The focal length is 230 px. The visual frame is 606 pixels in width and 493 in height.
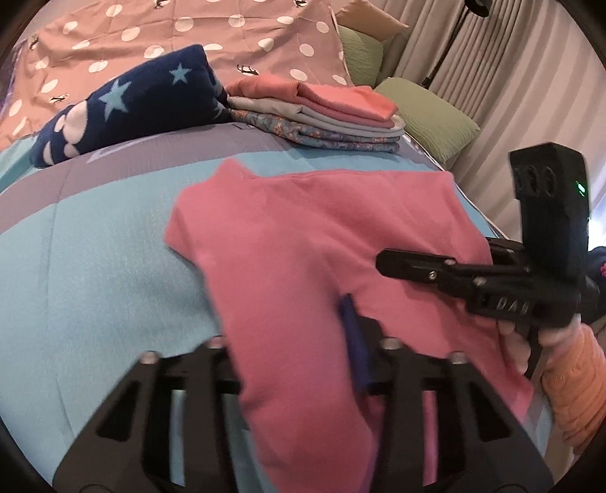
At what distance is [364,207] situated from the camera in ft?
0.496

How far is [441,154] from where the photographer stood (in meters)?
0.771

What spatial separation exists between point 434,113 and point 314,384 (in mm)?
1094

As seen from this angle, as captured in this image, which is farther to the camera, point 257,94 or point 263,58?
point 263,58

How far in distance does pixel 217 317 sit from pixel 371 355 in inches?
3.08

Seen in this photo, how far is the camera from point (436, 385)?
62 mm

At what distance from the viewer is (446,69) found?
789 mm

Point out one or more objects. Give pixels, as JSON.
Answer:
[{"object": "pink knit garment", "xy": [311, 242]}, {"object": "dusty-pink polka-dot cover", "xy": [189, 34]}, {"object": "orange sleeve", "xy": [575, 383]}, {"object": "light blue quilted bedspread", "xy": [94, 273]}]

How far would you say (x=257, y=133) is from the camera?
24.5 centimetres

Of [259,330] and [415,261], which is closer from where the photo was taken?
[259,330]

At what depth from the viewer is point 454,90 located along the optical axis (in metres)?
0.807

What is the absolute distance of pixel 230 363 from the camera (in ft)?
0.250

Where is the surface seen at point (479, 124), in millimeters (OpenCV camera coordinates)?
(867, -570, 790)

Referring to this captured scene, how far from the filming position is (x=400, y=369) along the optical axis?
0.063 metres

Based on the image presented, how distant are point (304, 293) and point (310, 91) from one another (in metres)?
0.206

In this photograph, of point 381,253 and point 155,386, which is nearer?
point 155,386

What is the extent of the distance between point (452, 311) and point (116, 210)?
0.794 ft

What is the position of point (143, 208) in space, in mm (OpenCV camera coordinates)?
(-113, -22, 136)
